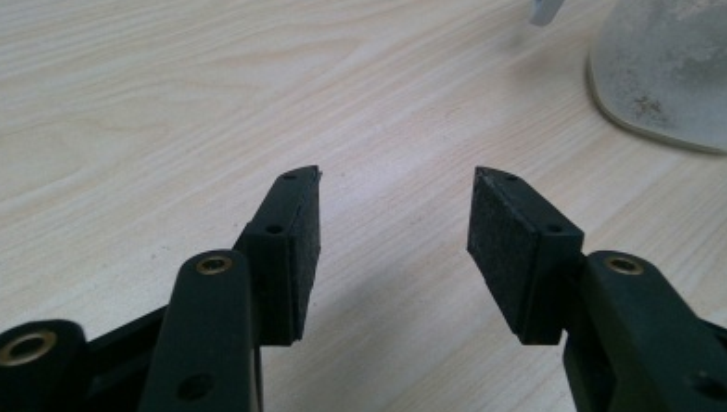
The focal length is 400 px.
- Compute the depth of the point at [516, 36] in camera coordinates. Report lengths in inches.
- Maybe 8 inches.
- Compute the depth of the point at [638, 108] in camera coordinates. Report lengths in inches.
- Maybe 7 inches.
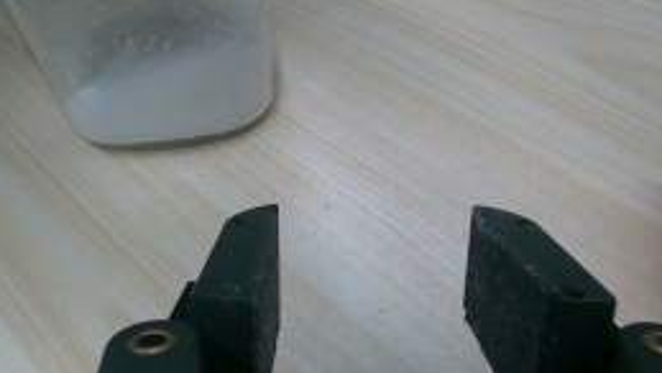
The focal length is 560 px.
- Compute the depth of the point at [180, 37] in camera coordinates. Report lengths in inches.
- Maybe 7 inches.
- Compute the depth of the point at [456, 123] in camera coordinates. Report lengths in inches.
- Maybe 7 inches.
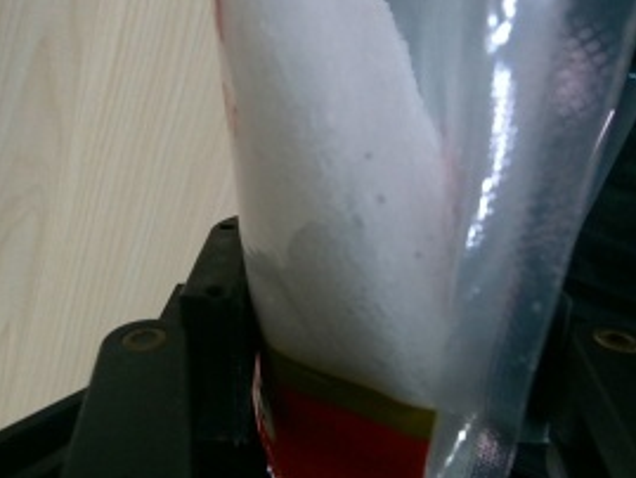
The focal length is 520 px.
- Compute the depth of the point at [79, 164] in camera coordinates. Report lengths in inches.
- Maybe 11 inches.
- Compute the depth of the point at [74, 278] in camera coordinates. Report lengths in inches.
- Maybe 13 inches.
